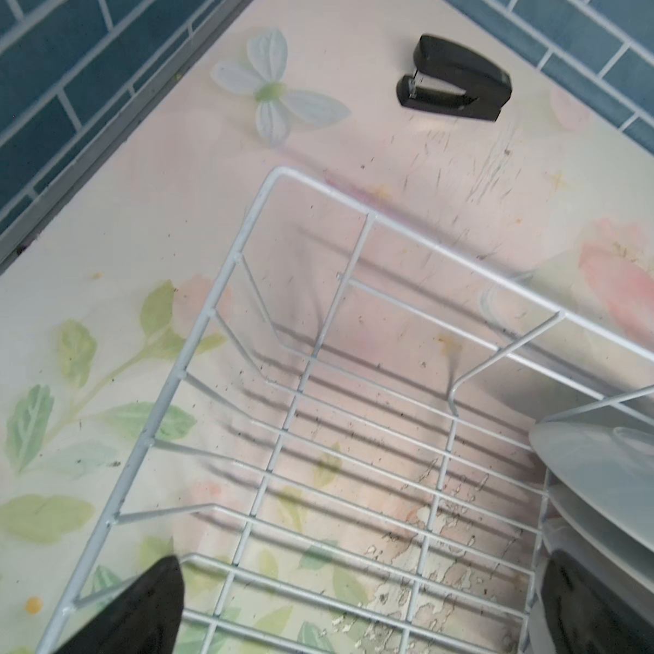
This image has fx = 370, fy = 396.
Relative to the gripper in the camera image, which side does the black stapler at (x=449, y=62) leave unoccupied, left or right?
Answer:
left
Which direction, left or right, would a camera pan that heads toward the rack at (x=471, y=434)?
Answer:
right
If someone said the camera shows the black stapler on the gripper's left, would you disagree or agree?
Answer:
disagree
